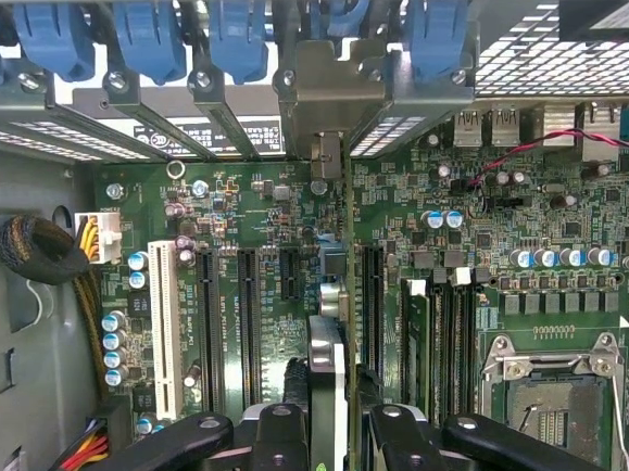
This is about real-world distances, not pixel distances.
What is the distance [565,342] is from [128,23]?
23.7 centimetres

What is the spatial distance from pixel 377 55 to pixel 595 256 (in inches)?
7.01

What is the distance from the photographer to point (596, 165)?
0.684 feet

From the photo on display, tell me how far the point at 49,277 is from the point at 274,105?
0.347 ft

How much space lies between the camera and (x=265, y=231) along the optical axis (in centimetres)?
21.2

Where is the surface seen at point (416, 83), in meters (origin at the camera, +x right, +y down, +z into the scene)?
(0.024, -0.036, 0.103)

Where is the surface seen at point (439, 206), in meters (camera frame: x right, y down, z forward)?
(0.062, -0.014, 0.215)

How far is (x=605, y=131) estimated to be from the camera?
0.618 ft

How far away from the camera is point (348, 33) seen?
0.323 ft

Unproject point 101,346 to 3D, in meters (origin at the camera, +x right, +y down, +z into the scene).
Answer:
(-0.106, 0.055, 0.207)

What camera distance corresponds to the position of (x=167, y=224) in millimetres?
209

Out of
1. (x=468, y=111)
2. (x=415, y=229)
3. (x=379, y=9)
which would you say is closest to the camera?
(x=379, y=9)

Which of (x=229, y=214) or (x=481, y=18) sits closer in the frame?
(x=481, y=18)

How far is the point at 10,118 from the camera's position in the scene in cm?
10.7

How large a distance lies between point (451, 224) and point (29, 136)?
177 mm

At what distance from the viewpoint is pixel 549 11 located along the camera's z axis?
0.331 feet

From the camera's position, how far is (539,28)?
0.365ft

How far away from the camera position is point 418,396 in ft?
0.713

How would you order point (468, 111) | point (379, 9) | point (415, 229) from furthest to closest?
point (415, 229) → point (468, 111) → point (379, 9)

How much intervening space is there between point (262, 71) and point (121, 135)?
0.241 feet

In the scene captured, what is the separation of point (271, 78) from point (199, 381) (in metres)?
0.164

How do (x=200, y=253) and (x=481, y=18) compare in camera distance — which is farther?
(x=200, y=253)

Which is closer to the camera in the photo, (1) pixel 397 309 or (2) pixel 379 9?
(2) pixel 379 9
